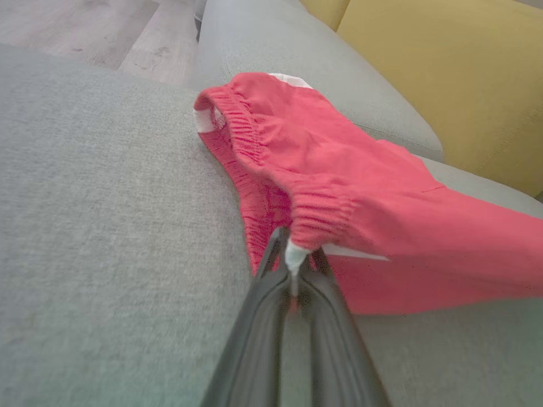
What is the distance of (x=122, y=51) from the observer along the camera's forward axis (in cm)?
114.4

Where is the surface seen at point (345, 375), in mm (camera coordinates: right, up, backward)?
(15, -34, -52)

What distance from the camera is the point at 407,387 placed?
0.128 m

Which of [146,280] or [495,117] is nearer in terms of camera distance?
[146,280]

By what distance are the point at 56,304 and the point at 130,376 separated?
1.63 inches

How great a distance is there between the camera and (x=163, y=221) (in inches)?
6.03

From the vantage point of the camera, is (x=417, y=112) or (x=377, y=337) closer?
(x=377, y=337)

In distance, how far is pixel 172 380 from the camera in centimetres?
10.4

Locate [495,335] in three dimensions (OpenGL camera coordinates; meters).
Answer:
(0.153, -0.091, -0.170)

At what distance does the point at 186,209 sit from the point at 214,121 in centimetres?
8.1

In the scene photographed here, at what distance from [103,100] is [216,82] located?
1.024 feet

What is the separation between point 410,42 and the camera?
87.6cm

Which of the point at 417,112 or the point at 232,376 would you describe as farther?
the point at 417,112

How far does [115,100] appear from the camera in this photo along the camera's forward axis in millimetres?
230

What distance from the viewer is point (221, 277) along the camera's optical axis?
0.140 meters

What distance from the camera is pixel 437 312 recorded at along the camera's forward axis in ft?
0.548

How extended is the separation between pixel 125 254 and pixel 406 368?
0.153 m

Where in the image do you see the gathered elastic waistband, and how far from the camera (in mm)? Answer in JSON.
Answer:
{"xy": [266, 147], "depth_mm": 172}
